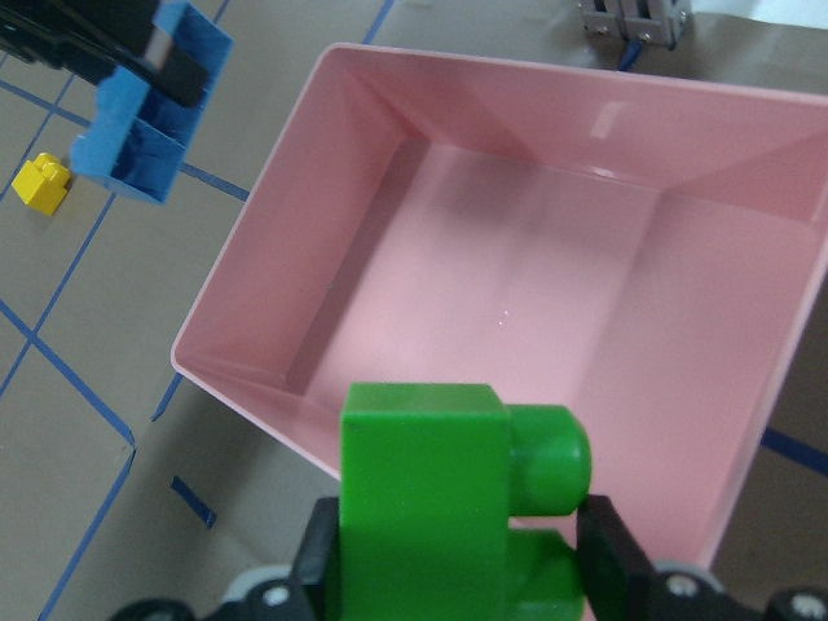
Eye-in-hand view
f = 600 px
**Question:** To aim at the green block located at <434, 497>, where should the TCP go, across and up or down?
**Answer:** left 0.8 cm, up 2.1 cm

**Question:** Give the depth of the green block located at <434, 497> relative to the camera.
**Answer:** 13.0 cm

